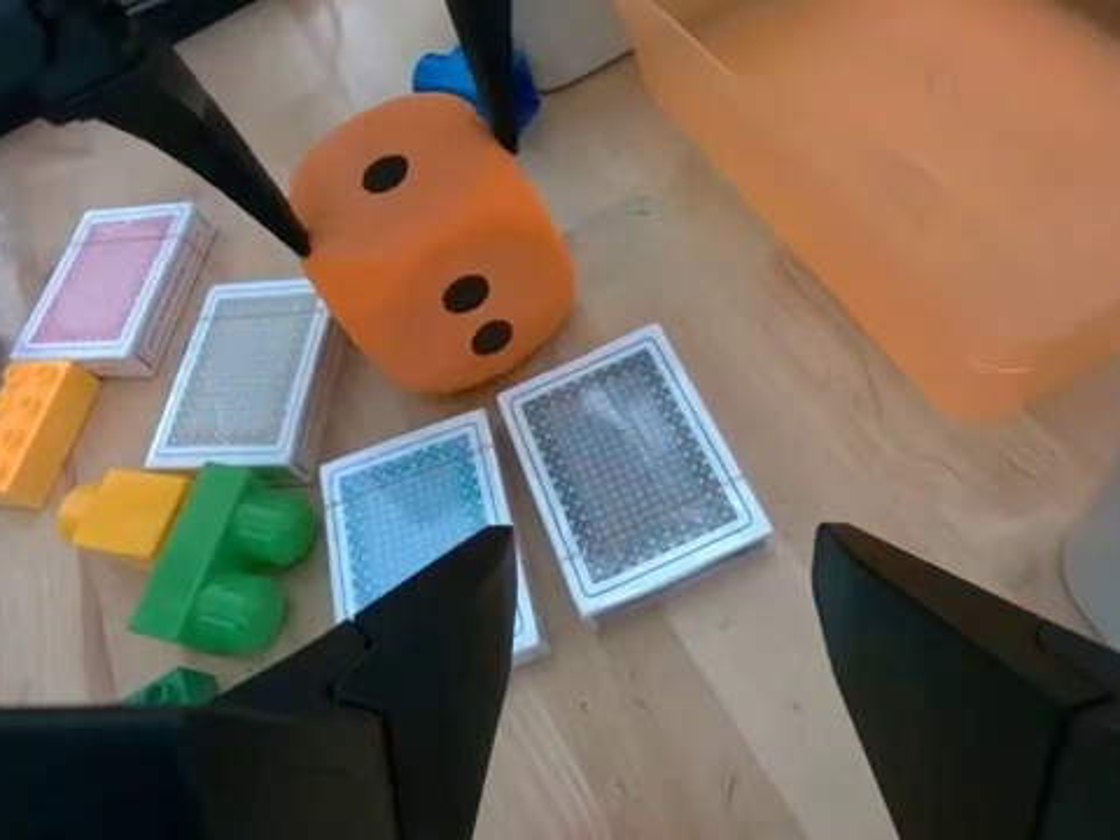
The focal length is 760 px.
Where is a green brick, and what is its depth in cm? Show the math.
Location: (211, 607)
Endpoints: (195, 647), (266, 483)
Apparent span = √((266 - 195)² + (647 - 483)²) = 179 px
Physical span ≈ 6.0 cm
Distance = focal length × physical span / apparent span = 760 × 6.0 / 179 = 25.5 cm
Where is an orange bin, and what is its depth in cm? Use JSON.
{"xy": [990, 166], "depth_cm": 30.6}
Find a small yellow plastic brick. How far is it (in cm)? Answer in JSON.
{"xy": [5, 474], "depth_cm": 30.9}
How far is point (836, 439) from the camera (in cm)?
26.4
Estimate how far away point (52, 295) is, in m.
0.359
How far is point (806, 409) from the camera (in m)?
0.271
